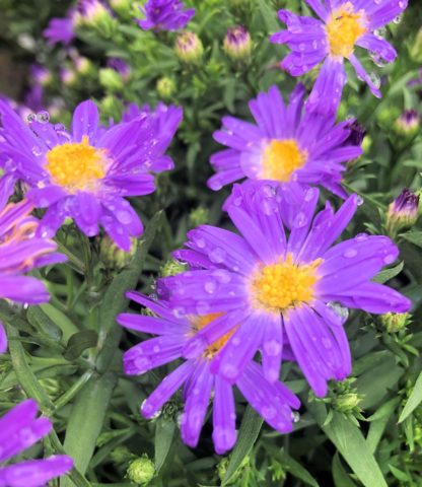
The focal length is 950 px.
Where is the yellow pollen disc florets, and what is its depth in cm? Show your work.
Pixel: (284, 284)
Edges: (253, 294), (317, 274)
Span in the image = √((317 − 253)² + (294 − 274)²) = 67 px
True span ≈ 1.0 cm
Distance from the camera = focal length × true span / span in the image = 950 × 1.0 / 67 = 14.2 cm
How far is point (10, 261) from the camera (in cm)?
13.0
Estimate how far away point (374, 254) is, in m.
0.140
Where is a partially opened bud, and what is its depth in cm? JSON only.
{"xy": [237, 44], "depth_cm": 18.7}
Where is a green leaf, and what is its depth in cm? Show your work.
Pixel: (121, 300)
Edges: (96, 367), (159, 211)
Span in the image = √((159 − 96)² + (367 − 211)²) = 168 px
True span ≈ 2.9 cm
Distance from the camera = focal length × true span / span in the image = 950 × 2.9 / 168 = 16.4 cm
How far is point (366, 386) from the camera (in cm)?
17.1
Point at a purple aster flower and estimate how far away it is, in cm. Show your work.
Pixel: (281, 284)
Edges: (159, 288), (401, 294)
Span in the image = √((401 − 159)² + (294 − 288)²) = 242 px
True span ≈ 3.6 cm
Distance from the camera = focal length × true span / span in the image = 950 × 3.6 / 242 = 14.1 cm
